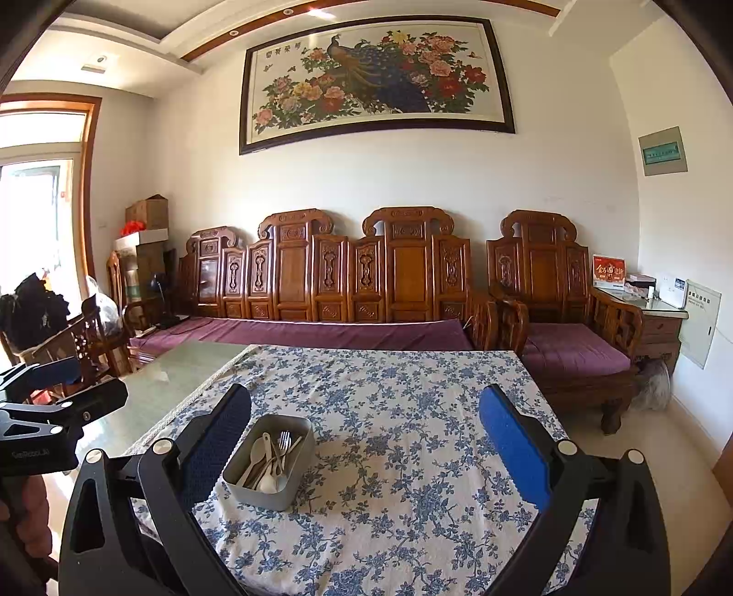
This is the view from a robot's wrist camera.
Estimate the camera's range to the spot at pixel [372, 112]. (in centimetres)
141.6 centimetres.

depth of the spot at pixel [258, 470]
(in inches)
17.8 inches.

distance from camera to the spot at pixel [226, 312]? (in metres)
1.821 metres.

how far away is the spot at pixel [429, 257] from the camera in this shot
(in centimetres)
153.7 centimetres.

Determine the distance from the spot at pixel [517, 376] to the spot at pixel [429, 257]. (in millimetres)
944 millimetres.

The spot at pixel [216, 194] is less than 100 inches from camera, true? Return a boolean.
True

